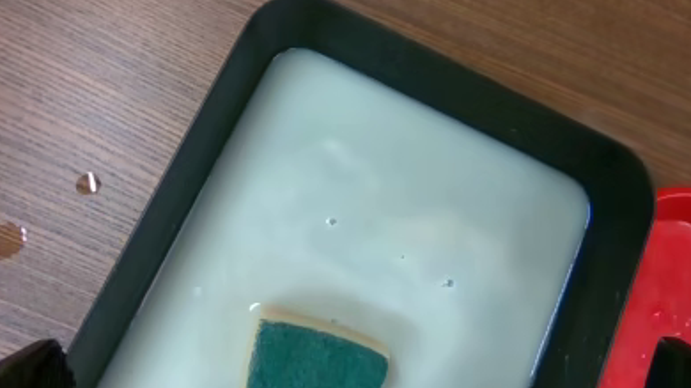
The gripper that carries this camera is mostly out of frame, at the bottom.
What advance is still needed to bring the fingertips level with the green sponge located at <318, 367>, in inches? 4.4 in
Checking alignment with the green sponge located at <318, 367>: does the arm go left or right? left
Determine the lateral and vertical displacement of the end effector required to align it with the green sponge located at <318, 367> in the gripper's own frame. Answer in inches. left: 0.7 in; down: 4.5 in
